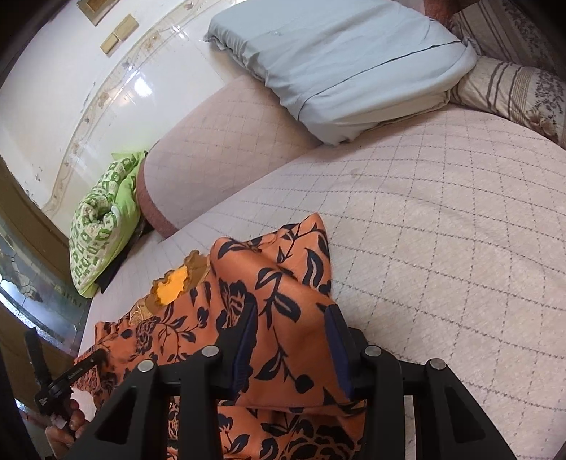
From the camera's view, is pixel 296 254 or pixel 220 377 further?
pixel 296 254

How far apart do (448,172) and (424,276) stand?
0.428 ft

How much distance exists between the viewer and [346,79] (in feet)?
0.785

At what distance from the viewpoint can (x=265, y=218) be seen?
12.57 inches

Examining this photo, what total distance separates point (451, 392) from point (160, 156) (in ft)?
2.070

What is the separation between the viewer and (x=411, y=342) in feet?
0.389

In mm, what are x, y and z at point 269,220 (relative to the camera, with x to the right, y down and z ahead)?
(-19, -13, 311)

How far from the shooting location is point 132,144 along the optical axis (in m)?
0.693

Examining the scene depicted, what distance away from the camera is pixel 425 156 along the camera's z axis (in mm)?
222

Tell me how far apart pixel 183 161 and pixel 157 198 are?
0.128 meters

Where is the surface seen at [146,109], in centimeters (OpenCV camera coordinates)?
(-49.9, -45.7, 61.8)

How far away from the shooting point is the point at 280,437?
0.355ft

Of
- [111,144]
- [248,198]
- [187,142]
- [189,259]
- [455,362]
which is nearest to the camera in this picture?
[455,362]

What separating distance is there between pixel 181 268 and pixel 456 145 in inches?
16.96

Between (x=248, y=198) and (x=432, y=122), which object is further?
(x=248, y=198)

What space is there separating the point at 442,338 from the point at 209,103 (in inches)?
22.88

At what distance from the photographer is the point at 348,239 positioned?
21.2 cm

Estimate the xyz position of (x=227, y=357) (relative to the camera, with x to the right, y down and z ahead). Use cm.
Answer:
(-2.1, 4.7, 7.1)

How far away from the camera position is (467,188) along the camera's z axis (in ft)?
0.536

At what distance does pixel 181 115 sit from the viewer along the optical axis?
65.7 cm

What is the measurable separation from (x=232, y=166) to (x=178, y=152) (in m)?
0.149

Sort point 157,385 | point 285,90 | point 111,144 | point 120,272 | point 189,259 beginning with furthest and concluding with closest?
point 111,144 → point 120,272 → point 189,259 → point 285,90 → point 157,385

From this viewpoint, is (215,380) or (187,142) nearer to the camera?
(215,380)
